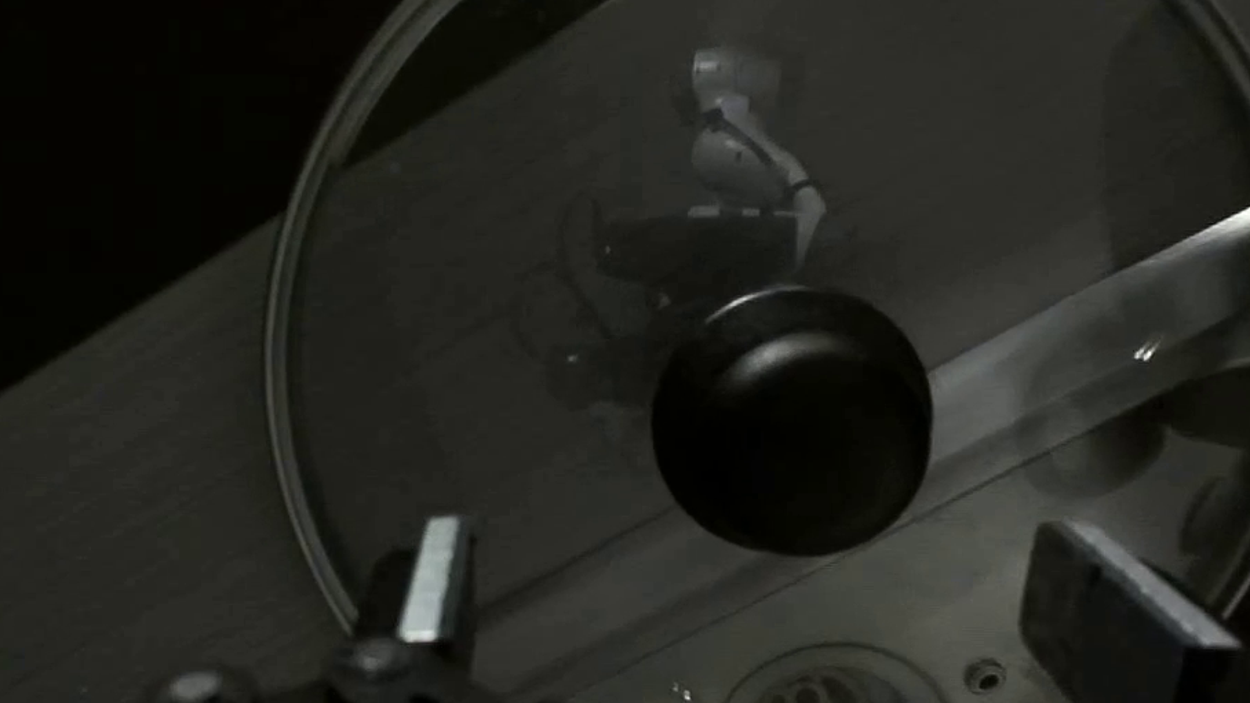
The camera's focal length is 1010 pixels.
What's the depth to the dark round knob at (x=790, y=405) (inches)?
Approx. 7.5 inches.
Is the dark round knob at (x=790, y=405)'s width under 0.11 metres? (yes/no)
Yes.
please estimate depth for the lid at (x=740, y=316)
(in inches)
Approx. 7.9 inches.
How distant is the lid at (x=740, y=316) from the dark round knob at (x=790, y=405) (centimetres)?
Approx. 2.2 centimetres.
